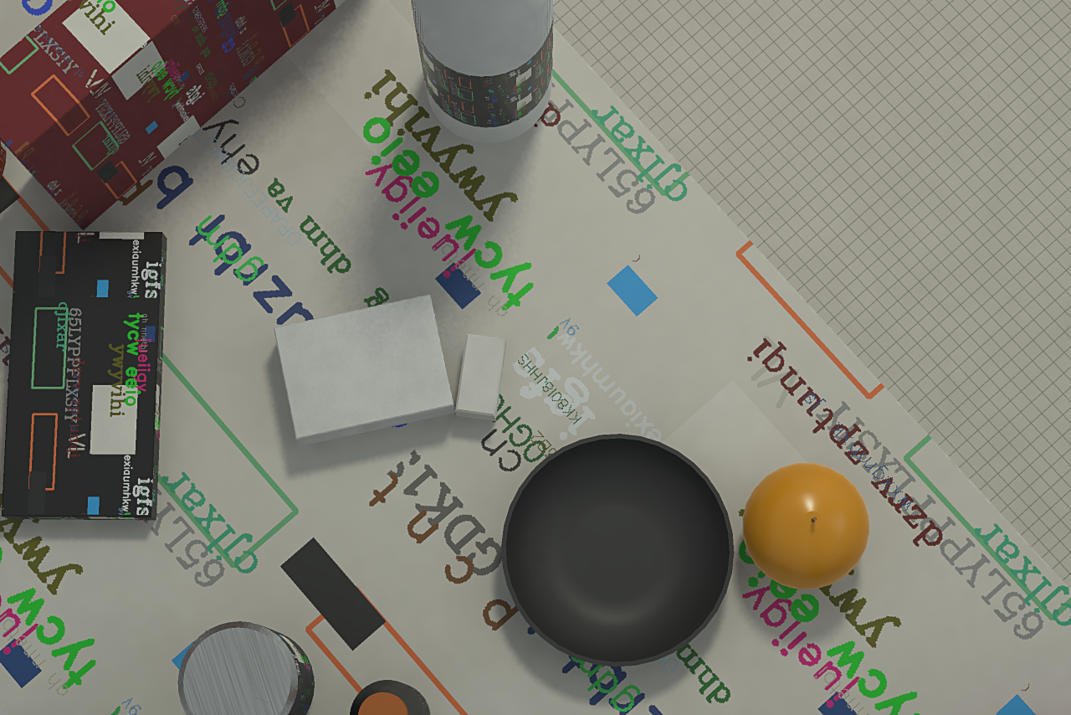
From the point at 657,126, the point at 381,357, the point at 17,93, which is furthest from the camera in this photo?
the point at 657,126

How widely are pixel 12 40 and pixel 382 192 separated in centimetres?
28.2

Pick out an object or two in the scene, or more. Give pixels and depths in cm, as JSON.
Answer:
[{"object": "box", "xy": [84, 376], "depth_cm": 145.3}, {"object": "block", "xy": [480, 377], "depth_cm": 144.9}]

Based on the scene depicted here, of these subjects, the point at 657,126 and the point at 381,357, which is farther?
the point at 657,126

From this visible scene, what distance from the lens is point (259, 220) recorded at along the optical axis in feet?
4.899

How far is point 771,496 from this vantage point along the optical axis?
4.577 feet

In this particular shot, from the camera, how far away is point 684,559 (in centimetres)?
144.7

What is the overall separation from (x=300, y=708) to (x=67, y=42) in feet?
1.450

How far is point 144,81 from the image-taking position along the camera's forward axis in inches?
53.47

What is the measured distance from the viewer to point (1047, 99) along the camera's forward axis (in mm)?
2294

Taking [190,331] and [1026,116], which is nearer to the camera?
[190,331]

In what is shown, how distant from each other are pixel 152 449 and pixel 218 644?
0.171 meters

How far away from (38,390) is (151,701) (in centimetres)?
22.1

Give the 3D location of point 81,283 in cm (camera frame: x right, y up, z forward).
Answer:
(-30.7, 5.0, 146.4)

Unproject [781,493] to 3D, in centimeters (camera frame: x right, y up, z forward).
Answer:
(15.8, -8.7, 139.1)

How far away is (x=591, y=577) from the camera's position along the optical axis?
144.7 centimetres

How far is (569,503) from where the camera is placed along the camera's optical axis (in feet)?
4.768

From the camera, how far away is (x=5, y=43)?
1515mm
